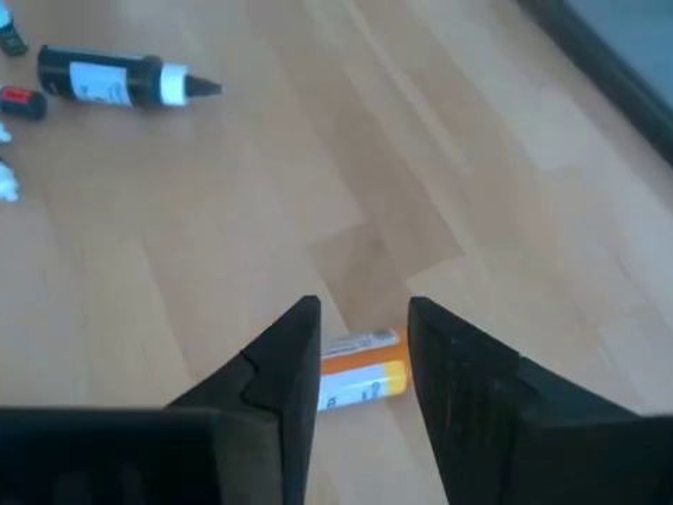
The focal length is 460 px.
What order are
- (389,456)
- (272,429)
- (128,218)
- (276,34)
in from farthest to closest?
(276,34)
(128,218)
(389,456)
(272,429)

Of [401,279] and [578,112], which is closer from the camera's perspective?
[401,279]

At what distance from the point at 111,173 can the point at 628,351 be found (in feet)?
1.153

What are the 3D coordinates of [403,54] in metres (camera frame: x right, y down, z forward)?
(0.055, -0.165, 0.380)

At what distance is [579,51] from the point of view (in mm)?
398

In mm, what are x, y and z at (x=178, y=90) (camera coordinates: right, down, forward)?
(-108, -110, 303)

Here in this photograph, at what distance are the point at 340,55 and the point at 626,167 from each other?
24.1 centimetres

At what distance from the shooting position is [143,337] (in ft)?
0.823

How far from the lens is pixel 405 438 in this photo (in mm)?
248

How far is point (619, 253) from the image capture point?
0.322m

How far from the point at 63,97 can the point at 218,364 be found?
8.80 inches

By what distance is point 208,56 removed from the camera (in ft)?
1.144

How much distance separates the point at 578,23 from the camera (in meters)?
0.402

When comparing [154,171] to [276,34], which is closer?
[154,171]

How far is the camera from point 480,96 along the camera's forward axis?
0.371m

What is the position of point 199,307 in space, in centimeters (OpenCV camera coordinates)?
(-8.0, 3.2, 26.3)

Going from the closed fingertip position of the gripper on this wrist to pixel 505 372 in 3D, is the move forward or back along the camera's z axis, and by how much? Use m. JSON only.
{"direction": "back", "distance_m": 0.038}

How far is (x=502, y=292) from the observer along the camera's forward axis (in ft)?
0.971

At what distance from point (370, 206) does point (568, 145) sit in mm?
173

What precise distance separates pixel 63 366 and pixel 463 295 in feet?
0.777

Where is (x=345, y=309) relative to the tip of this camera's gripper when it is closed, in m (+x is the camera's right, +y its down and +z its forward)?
(0.000, 0.016, 0.166)

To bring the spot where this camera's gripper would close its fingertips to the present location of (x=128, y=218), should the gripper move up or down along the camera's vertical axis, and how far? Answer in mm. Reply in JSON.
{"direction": "up", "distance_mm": 40}

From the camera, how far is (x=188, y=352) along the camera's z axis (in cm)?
25.1

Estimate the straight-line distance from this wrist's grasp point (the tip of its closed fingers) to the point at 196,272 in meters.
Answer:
0.186

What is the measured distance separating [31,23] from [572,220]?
0.435 m

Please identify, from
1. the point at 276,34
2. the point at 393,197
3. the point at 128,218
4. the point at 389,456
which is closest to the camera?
the point at 389,456
